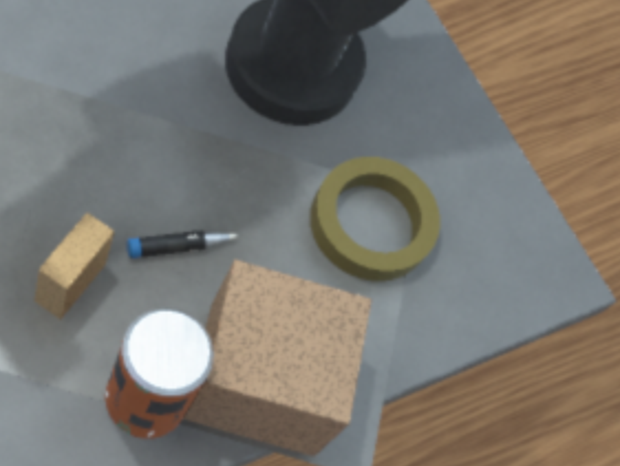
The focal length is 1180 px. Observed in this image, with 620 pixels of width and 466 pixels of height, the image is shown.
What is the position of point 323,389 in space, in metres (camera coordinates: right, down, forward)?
(0.009, 0.116, 0.877)

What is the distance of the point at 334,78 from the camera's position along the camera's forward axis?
107.4 cm

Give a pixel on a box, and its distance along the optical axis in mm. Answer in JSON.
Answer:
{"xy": [281, 358], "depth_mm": 878}

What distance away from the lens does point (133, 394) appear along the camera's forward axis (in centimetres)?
83.8

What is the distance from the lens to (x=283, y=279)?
35.70 inches

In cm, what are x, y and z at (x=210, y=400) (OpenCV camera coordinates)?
(-7.4, 12.7, 88.6)

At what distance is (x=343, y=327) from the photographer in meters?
0.90

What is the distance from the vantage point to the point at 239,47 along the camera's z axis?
1.06 metres

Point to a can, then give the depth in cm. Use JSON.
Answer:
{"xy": [157, 372], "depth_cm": 81.9}

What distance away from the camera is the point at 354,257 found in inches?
39.90

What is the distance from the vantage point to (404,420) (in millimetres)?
1833

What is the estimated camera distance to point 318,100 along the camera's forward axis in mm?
1060
